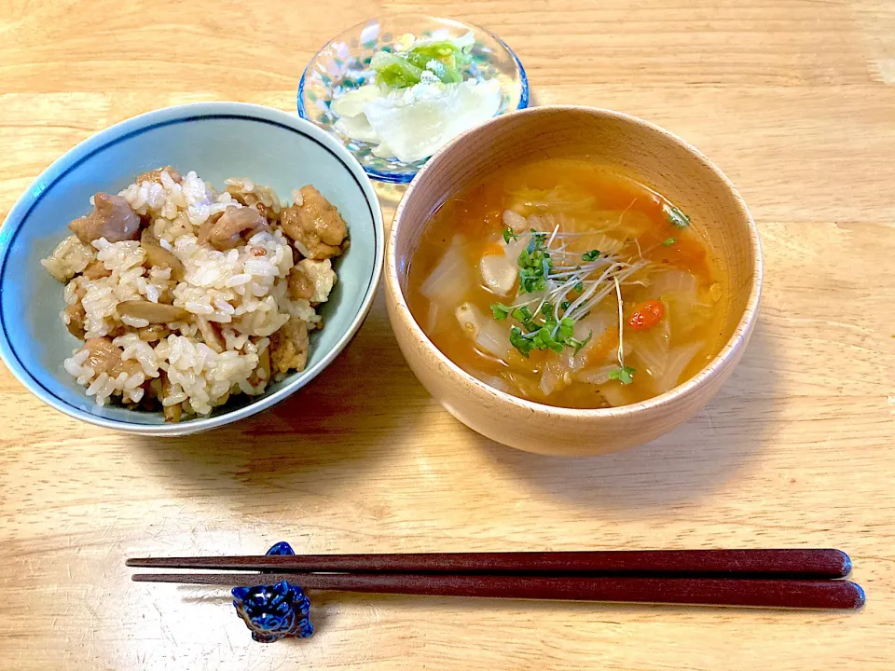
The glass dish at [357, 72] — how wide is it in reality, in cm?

Approx. 9.6 cm

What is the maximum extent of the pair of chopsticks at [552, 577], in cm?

Approx. 21.9 cm

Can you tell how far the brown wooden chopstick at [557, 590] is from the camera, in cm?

Approx. 27.6 cm

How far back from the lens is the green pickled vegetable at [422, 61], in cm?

Approx. 39.4 cm

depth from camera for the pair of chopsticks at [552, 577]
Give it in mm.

Approx. 280 mm

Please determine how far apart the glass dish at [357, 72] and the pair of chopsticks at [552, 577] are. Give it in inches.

Approx. 9.4 in

